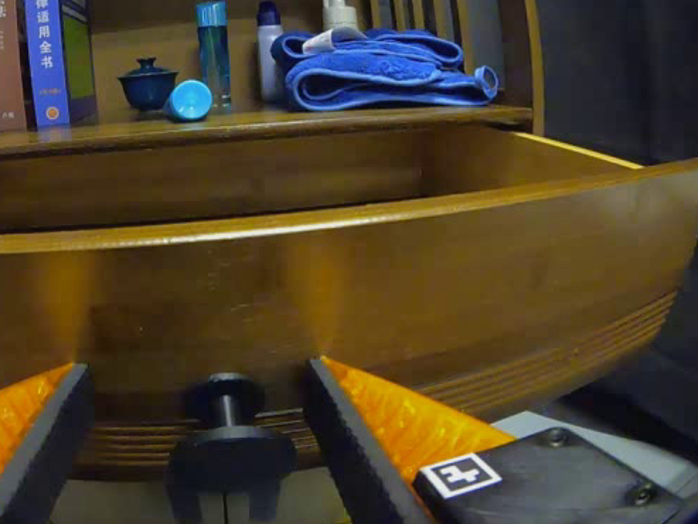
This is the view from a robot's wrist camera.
(1) Pick the farther one: the folded blue towel seen at [384, 71] or the dark cap seen at [268, 13].
Solution: The dark cap
(2) Depth check: which is nearer the camera, the tall blue bottle seen at [211, 50] or the round light blue lid seen at [190, 102]?
Solution: The round light blue lid
(3) I'd like the distance from the camera to the pulled-out brown wooden drawer seen at [201, 293]. Round it.
Solution: Approx. 0.14 meters
